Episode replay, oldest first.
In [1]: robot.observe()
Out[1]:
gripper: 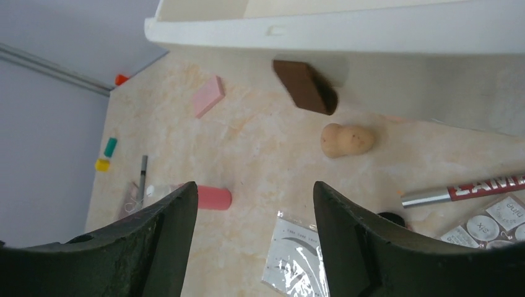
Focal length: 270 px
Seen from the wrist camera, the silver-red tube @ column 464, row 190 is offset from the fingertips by 17.7cm to the right.
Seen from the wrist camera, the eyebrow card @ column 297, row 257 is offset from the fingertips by 4.5cm to the right.
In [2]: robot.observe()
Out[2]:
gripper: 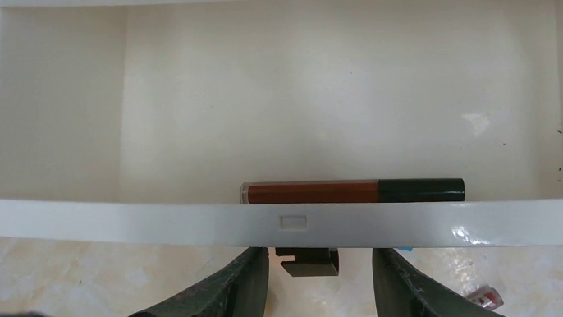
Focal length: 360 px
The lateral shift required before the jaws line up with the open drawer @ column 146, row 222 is 5.7cm to the left.
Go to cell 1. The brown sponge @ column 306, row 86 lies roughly 6.1cm from the fingertips.
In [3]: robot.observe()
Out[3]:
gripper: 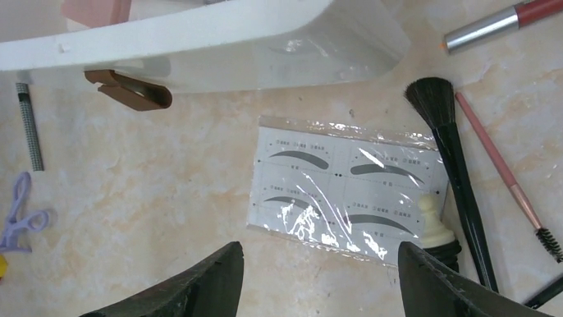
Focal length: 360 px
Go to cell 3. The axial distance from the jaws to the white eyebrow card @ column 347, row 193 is 9.1cm.
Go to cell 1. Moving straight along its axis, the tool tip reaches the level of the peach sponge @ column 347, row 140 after 10.8cm.
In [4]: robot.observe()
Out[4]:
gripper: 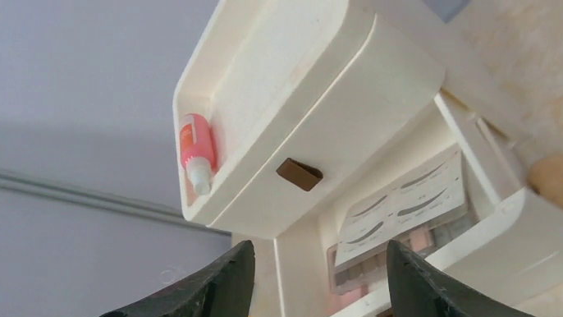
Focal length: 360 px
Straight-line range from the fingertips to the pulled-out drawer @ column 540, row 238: 16.0cm.
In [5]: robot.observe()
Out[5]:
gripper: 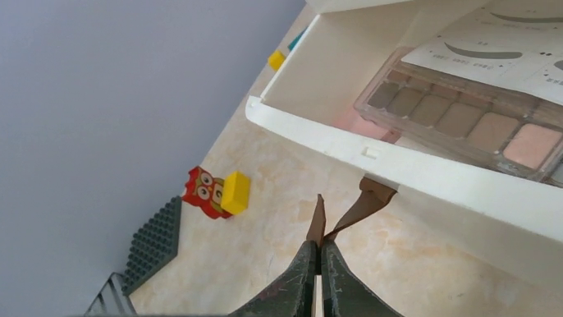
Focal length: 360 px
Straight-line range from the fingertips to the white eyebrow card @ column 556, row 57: 13.2cm.
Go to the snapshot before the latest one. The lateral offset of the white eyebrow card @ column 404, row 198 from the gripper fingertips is 7.4cm to the right.
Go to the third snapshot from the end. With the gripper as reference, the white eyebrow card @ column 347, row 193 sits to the right.
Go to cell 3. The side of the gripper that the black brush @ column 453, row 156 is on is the right.
